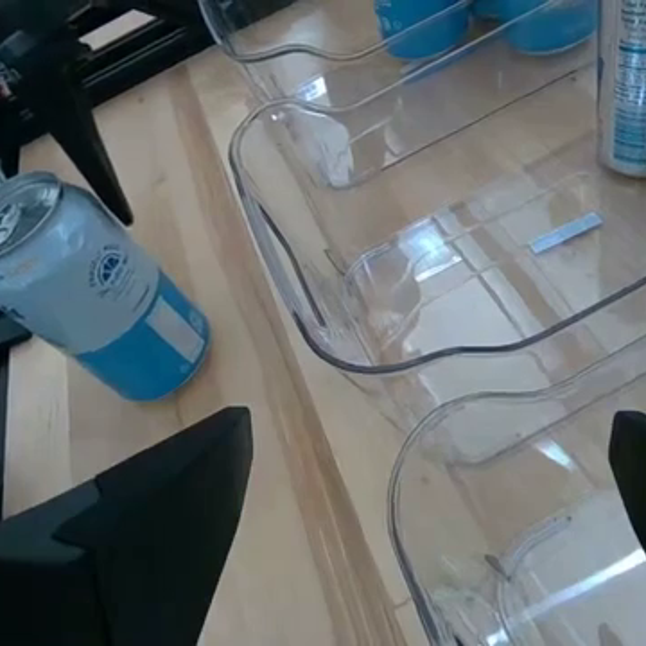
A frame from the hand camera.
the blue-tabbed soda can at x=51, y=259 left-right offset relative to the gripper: 15.6 cm left
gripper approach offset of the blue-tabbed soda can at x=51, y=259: 15.2 cm
